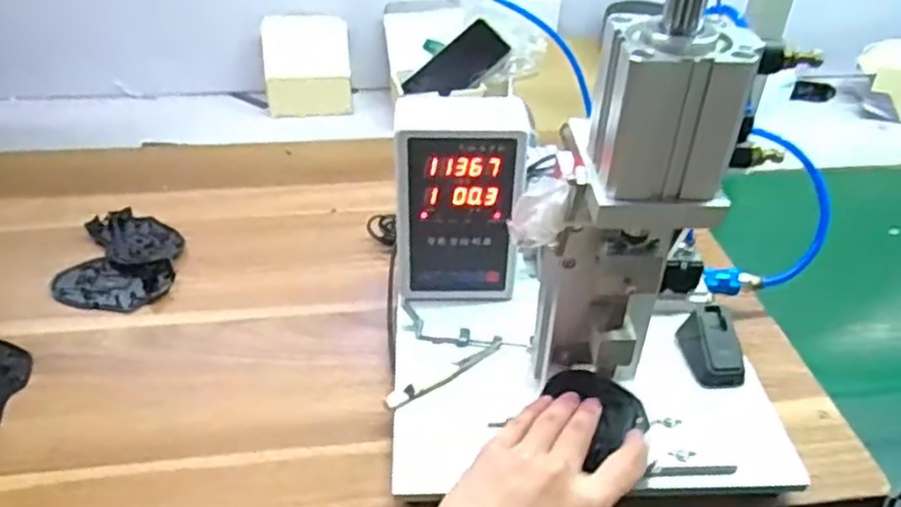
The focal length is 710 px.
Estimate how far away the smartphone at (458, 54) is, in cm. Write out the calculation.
Opposite edges: (405, 94), (488, 23)
Actual size across the view ≈ 16.3 cm
Apparent size = √((488 - 405)² + (94 - 23)²) = 109 px
Depth = focal length · actual size / apparent size = 710 · 16.3 / 109 = 106.2 cm
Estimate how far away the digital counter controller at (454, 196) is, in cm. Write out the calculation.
Opposite edges: (462, 97), (462, 299)
Actual size across the view ≈ 17.9 cm
Apparent size = 299 - 97 = 202 px
Depth = focal length · actual size / apparent size = 710 · 17.9 / 202 = 62.9 cm
